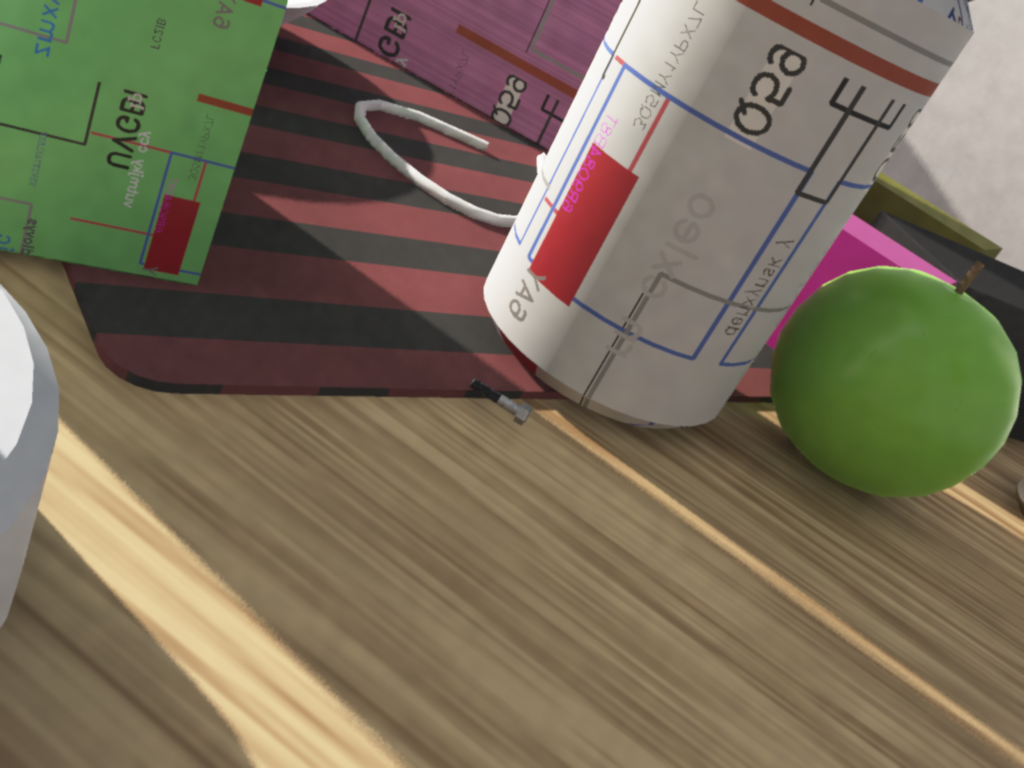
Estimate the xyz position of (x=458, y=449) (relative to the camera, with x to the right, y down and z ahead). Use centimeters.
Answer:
(-1.3, 1.5, 22.8)

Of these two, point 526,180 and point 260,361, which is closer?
point 260,361

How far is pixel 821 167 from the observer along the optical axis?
0.23 meters

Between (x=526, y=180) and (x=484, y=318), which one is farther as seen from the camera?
(x=526, y=180)

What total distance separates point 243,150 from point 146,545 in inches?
6.94

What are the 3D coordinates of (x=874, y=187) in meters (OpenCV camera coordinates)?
(0.171, -0.093, 0.461)

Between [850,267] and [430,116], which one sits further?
[430,116]

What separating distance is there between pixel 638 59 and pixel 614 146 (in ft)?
0.07

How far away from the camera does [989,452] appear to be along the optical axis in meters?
0.28

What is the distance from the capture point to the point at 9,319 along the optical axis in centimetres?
14.1

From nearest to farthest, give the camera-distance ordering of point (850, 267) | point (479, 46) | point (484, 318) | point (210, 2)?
point (210, 2) < point (484, 318) < point (850, 267) < point (479, 46)

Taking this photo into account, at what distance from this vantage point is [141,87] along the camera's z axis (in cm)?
19.8

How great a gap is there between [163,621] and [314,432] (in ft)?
0.21

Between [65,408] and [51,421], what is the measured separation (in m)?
0.06

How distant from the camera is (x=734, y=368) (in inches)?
10.40

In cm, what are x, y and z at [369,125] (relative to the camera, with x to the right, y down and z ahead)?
(-5.3, -9.7, 36.5)

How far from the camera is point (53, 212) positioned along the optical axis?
0.681 feet

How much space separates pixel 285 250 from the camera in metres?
0.27

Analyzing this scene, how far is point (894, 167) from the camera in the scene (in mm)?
3320

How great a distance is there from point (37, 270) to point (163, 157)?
0.125 ft

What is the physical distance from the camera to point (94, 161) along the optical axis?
0.670ft

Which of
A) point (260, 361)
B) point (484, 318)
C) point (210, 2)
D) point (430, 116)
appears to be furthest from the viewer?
point (430, 116)

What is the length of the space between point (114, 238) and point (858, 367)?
0.635 feet
